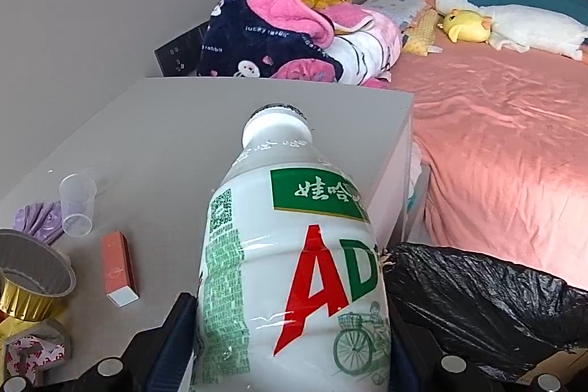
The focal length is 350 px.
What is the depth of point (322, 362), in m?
0.082
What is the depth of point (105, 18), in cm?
48.0
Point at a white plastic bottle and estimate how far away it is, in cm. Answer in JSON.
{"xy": [291, 367], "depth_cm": 8.2}
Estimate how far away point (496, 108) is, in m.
0.797
